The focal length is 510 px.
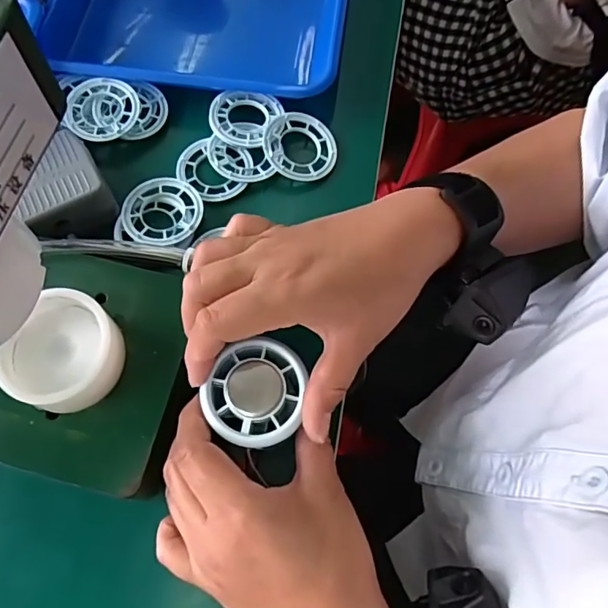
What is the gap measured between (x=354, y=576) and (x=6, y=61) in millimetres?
239

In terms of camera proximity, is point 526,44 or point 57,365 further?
point 526,44

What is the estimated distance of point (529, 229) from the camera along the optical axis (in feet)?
1.117

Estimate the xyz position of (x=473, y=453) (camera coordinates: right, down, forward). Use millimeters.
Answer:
(98, 88, 316)

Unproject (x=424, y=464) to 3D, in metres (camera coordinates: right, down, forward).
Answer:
(0.076, 0.104, 0.344)

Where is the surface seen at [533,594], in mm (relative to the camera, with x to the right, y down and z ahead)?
(97, 124, 235)

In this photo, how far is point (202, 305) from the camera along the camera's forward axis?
247 millimetres

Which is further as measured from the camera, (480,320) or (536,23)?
(536,23)

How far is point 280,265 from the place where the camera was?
0.244m

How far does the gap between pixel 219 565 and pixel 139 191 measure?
0.814 feet

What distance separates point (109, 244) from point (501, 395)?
245 mm

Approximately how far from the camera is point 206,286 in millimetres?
247

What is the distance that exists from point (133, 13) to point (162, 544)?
0.491 m

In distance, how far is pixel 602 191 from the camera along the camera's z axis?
0.314 meters

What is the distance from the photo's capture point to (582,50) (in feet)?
2.247

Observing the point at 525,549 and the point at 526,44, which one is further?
the point at 526,44

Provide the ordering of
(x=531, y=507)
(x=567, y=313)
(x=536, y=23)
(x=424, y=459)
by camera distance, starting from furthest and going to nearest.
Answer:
(x=536, y=23) > (x=424, y=459) > (x=567, y=313) > (x=531, y=507)

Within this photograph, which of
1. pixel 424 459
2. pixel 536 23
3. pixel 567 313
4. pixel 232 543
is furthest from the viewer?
pixel 536 23

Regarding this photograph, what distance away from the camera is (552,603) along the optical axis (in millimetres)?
224

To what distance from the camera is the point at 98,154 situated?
0.389 meters

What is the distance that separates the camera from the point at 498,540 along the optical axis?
27.3cm

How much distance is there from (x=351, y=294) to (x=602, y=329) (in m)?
0.113

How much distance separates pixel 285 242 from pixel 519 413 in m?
0.153
